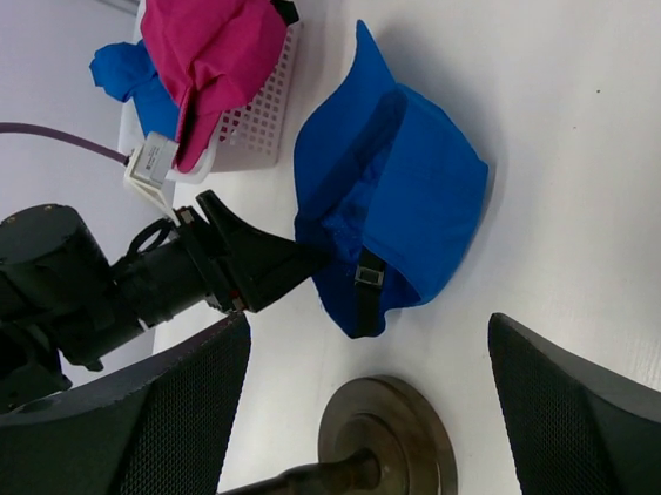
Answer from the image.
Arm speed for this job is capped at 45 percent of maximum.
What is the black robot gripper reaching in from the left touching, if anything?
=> A blue cap
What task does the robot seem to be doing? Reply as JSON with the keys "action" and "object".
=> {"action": "pick up or move", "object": "blue cap"}
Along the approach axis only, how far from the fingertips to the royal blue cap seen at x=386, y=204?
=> The remaining forward travel before the fingers are even with the royal blue cap seen at x=386, y=204 is 159mm.
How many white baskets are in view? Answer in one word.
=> One
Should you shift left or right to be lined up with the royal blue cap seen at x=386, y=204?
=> With respect to the fingers, the royal blue cap seen at x=386, y=204 is located on the right.
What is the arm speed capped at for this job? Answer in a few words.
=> 45 percent of maximum
